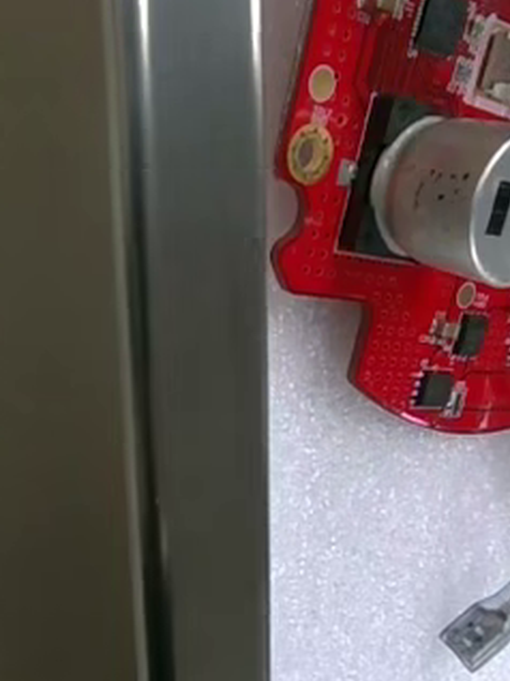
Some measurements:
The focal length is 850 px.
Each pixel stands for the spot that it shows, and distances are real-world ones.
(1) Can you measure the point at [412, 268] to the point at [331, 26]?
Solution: 3.5 centimeters
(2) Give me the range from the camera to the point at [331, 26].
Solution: 11.0 centimeters
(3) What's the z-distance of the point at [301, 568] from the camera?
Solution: 12.3 centimeters
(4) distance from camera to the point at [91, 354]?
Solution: 9.6 centimeters
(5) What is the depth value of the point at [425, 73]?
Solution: 12.0 centimeters
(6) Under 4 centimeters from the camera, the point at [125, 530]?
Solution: No
